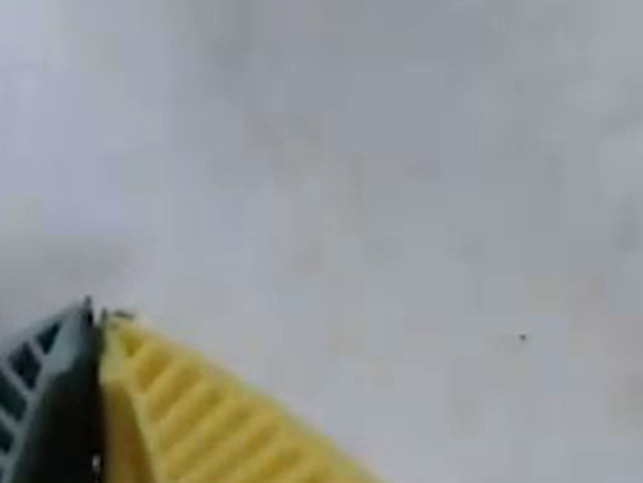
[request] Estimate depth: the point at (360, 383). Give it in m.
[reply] Depth: 0.148m.
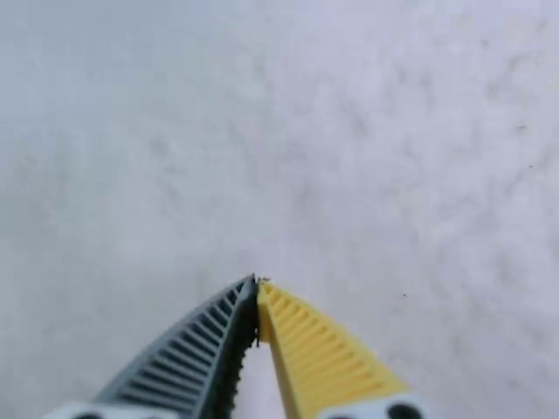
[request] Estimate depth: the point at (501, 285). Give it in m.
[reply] Depth: 0.142m.
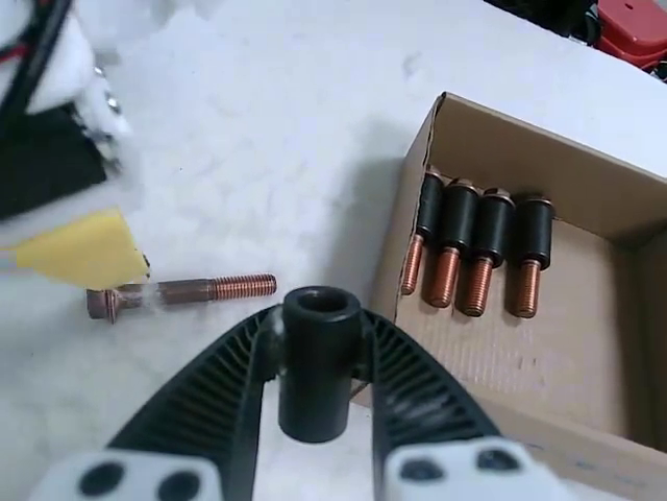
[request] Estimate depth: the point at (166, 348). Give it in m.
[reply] Depth: 0.196m.
